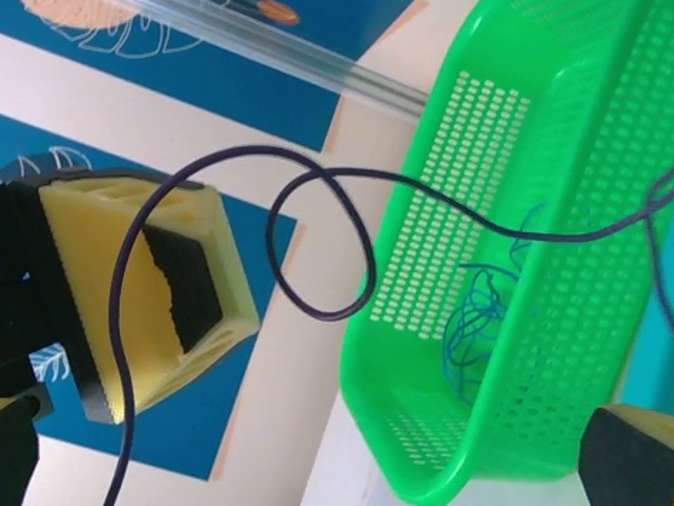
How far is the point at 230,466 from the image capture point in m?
0.839

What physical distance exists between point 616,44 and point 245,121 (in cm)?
62.5

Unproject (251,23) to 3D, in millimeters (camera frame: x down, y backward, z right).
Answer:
(-334, -792, -124)

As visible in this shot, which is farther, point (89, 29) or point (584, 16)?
point (89, 29)

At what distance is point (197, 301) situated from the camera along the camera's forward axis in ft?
0.313

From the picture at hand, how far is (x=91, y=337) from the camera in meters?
0.126

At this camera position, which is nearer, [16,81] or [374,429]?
[374,429]

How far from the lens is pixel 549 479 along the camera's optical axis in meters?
0.352

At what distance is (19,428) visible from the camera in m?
0.087

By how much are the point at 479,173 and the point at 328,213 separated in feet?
1.219

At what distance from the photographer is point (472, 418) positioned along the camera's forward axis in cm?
29.1

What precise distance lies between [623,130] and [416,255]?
0.835ft

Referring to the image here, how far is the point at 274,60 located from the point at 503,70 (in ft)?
1.387

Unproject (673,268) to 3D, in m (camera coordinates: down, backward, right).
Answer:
(0.005, -0.194, 0.112)

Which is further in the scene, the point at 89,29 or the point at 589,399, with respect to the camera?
the point at 89,29

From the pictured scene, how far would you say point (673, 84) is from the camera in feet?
0.989

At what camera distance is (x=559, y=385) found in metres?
0.316

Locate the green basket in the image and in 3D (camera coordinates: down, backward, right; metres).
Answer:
(559, 99), at (-0.134, -0.491, 0.192)
